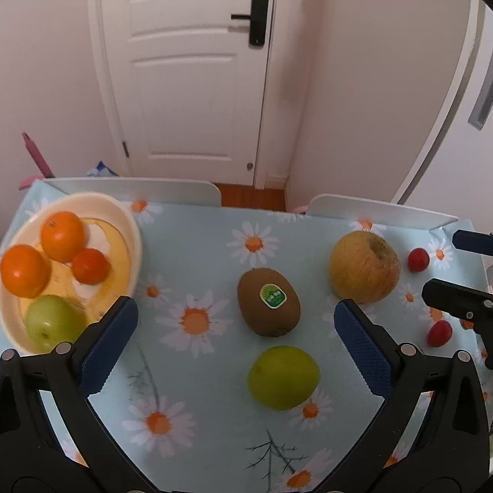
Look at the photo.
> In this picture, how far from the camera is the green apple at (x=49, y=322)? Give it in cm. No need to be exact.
13 cm
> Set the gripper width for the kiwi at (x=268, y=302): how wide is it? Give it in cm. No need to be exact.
5 cm
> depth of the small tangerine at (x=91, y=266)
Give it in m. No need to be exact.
0.19 m
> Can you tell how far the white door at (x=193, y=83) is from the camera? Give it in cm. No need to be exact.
89 cm
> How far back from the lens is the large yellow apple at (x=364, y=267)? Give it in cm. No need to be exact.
17 cm
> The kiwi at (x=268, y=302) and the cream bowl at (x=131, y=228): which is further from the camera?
the cream bowl
